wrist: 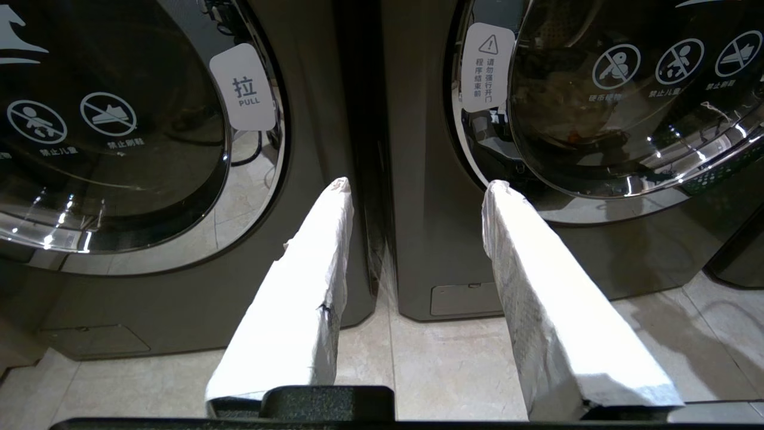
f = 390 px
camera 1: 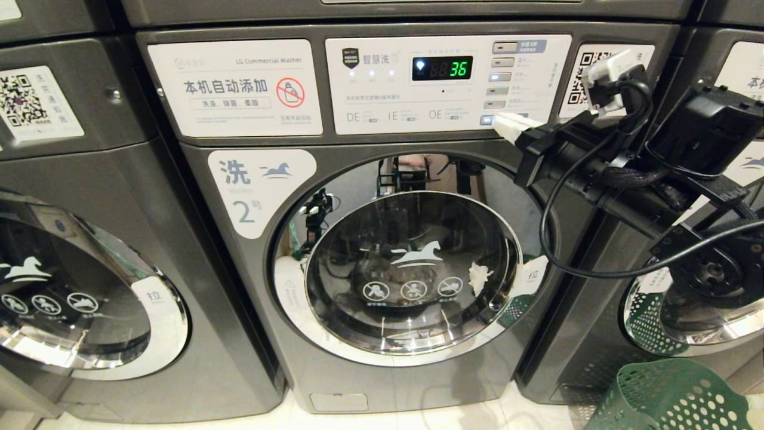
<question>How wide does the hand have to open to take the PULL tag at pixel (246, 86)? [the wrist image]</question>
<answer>Maybe 5.3 cm.</answer>
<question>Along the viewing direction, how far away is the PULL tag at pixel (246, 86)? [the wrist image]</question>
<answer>41.9 cm, roughly.</answer>
